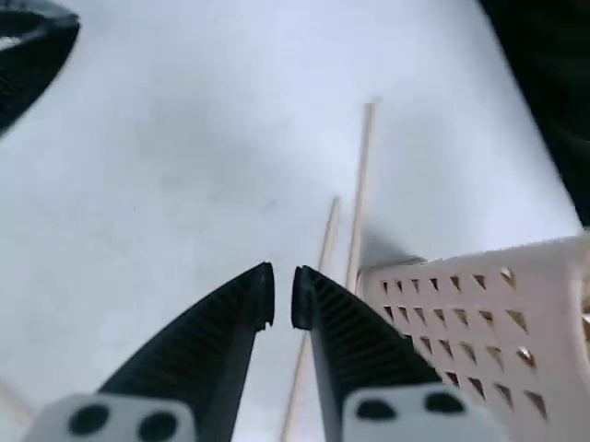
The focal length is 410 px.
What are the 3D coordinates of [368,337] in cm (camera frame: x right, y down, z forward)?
(1.5, 2.8, 10.1)

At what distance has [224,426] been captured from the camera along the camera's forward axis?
0.091 meters

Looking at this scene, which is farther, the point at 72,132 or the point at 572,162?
the point at 572,162

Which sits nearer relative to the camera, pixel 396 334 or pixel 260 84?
pixel 396 334

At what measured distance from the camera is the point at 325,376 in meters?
0.092

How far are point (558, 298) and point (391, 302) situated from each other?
0.108 meters

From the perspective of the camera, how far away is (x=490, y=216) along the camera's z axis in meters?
0.343

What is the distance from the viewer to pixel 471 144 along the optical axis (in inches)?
13.87

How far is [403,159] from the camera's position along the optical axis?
1.051 feet

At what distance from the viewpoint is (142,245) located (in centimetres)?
23.6

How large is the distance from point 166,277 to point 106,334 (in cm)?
4.2

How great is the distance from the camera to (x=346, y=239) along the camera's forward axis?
28.6 cm

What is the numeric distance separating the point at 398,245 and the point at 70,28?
0.232m

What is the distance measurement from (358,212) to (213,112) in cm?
11.9

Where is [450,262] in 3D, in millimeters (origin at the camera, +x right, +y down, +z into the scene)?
(71, 20, 203)

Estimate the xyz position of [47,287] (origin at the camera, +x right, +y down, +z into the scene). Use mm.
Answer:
(-132, 34, 215)

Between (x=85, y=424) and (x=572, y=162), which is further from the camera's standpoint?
(x=572, y=162)

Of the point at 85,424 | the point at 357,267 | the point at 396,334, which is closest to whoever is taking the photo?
the point at 85,424

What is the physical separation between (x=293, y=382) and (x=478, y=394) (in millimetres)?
108

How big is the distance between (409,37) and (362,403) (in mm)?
342

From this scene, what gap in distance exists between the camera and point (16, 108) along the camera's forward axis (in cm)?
12.8

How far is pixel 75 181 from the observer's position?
0.229 m

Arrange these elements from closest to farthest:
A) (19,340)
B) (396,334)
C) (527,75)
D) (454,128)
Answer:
(396,334) < (19,340) < (454,128) < (527,75)
